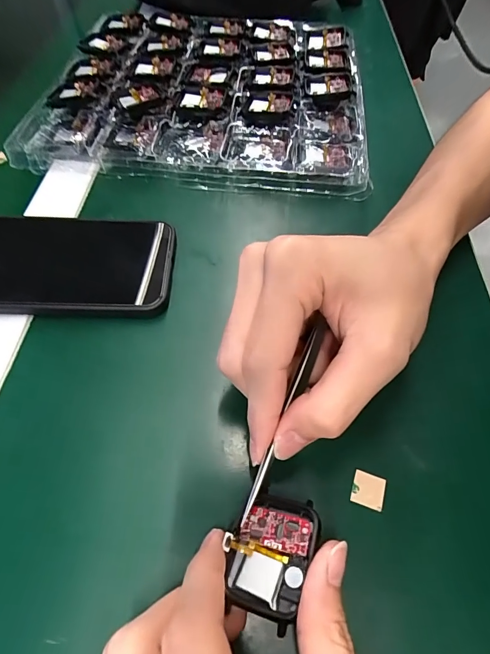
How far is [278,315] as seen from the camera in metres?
0.152

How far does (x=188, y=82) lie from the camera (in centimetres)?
33.9

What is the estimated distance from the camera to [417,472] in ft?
0.610

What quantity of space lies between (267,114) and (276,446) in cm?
27.0

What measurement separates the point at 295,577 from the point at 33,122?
14.88 inches

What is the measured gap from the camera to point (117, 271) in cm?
25.7

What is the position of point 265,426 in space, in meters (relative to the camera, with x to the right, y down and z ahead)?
(0.009, 0.045, 0.163)

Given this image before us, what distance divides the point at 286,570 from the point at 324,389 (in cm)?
7.5

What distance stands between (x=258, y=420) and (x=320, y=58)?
1.219 feet

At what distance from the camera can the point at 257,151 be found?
29.8 centimetres

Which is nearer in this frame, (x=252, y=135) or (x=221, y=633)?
(x=221, y=633)

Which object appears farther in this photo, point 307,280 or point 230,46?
point 230,46

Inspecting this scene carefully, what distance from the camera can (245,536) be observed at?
0.161 metres

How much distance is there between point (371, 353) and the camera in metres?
0.153

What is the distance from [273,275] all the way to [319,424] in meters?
0.064

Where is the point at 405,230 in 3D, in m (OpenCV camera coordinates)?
(0.085, -0.051, 0.193)

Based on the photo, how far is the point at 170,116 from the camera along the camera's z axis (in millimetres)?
311

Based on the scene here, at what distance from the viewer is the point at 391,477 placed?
184 millimetres

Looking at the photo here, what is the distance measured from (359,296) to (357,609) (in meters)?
0.135

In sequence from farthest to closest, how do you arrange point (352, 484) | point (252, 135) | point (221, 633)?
point (252, 135)
point (352, 484)
point (221, 633)

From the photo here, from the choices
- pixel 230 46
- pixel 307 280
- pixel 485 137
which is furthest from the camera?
pixel 230 46

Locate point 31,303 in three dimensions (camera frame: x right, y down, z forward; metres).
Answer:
(-0.129, -0.014, 0.224)

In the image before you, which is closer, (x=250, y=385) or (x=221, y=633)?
(x=221, y=633)
